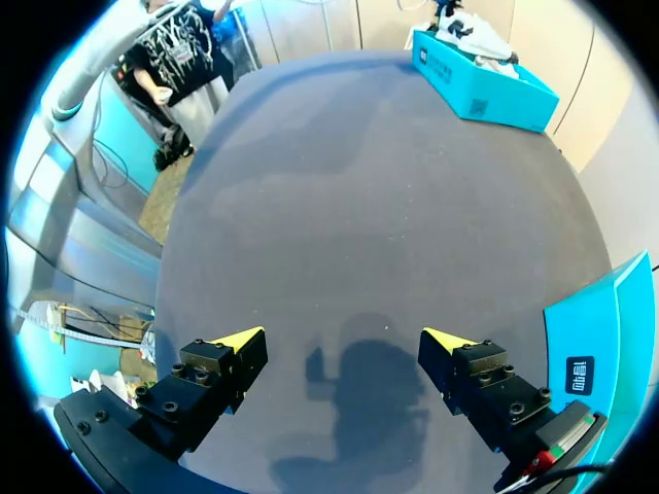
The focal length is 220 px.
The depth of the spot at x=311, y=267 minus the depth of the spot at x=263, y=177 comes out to -6.9 centimeters.
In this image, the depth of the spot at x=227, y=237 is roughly 30.7 centimeters.
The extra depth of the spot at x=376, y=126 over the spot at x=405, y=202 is 6.9 centimeters.
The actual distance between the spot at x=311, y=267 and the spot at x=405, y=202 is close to 15.8 centimeters.
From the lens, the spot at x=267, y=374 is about 22.9 centimeters away.
